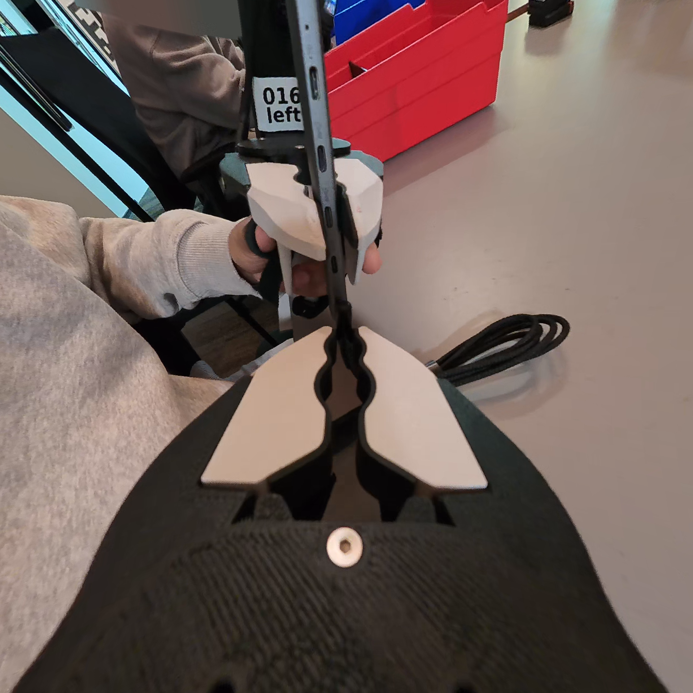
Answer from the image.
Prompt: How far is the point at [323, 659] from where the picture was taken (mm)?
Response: 39 mm

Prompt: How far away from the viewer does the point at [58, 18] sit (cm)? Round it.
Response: 331 cm

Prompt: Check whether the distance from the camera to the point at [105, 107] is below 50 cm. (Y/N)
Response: N

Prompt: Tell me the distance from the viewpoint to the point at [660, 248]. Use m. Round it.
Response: 0.20 m

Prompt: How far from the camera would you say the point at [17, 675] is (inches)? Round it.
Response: 4 in

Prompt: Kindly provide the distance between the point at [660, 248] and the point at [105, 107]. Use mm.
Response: 1383 mm

